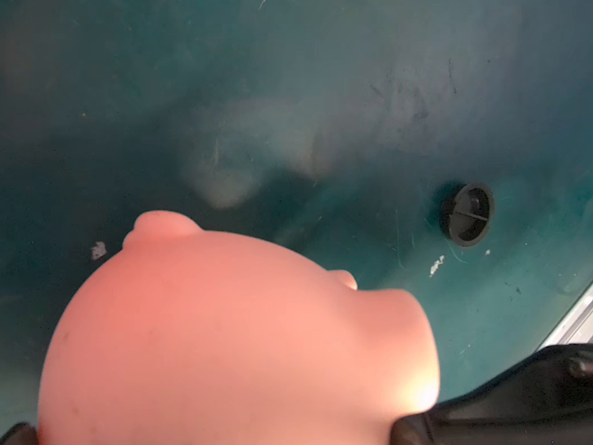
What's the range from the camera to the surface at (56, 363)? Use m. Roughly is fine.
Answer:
Estimated at 0.08m.
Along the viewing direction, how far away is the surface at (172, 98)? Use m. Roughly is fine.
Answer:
About 0.14m from the camera.
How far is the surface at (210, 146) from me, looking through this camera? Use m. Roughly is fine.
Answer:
Estimated at 0.15m.
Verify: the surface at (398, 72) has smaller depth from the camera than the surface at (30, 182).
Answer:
nope
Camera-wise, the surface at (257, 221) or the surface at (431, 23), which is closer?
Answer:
The surface at (257, 221) sits closer.
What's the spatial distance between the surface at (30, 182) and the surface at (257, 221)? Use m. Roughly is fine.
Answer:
0.09m or so.
